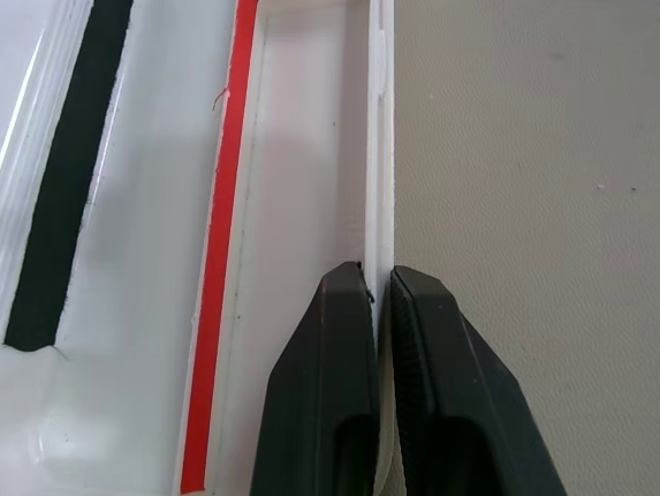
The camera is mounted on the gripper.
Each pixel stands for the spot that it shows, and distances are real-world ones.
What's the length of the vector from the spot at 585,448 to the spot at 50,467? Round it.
5 inches.

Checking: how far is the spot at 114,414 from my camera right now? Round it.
4 inches.

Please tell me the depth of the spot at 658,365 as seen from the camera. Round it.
4 inches.

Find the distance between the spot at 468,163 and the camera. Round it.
5 inches.

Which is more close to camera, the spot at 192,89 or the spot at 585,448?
The spot at 585,448.

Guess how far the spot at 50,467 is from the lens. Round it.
4 inches.

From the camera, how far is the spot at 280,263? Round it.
4 inches.

